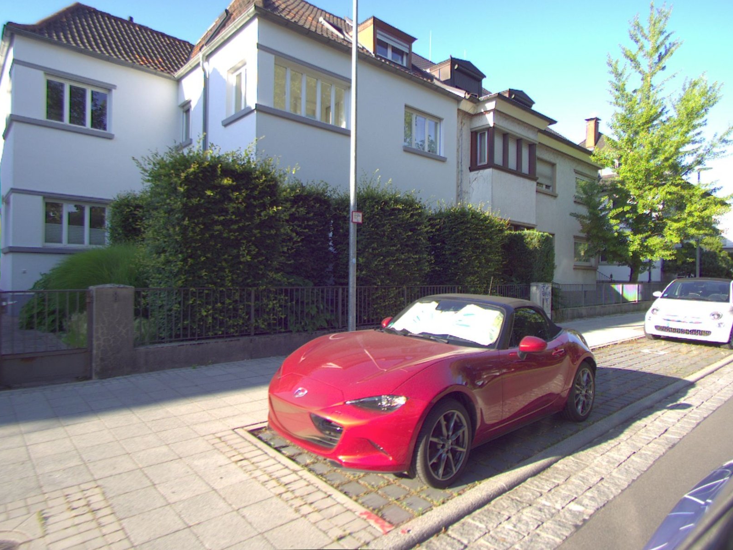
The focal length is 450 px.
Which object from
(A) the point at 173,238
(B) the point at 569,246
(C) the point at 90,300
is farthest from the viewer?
(B) the point at 569,246

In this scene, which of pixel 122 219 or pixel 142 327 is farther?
pixel 122 219

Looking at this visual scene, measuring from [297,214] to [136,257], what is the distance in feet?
9.92

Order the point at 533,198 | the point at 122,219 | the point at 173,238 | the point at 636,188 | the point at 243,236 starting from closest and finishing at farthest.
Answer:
the point at 173,238
the point at 243,236
the point at 122,219
the point at 533,198
the point at 636,188

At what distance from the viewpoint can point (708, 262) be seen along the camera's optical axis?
30.1 metres

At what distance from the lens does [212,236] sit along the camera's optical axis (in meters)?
6.52

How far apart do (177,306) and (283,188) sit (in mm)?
3350

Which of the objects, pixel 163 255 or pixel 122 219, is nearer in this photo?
pixel 163 255

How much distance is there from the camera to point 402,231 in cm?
942

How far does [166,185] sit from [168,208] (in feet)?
1.04

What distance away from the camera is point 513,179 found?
54.1 ft

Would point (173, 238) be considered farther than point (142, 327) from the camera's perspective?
Yes

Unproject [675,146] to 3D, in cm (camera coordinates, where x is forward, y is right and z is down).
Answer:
(1971, 1272, -512)

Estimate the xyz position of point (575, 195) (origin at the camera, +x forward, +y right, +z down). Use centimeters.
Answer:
(2216, 977, -358)

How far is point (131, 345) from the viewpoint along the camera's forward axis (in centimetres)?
567

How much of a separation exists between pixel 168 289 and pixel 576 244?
20340 mm

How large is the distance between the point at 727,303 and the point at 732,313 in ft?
0.97

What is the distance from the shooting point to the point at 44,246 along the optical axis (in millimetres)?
11112

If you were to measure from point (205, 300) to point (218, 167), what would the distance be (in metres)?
1.89

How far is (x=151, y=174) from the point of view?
682 cm

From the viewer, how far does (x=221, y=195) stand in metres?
6.56

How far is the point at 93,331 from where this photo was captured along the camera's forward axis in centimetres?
545

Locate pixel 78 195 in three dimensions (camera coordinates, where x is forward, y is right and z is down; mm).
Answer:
(11626, -7712, -2035)
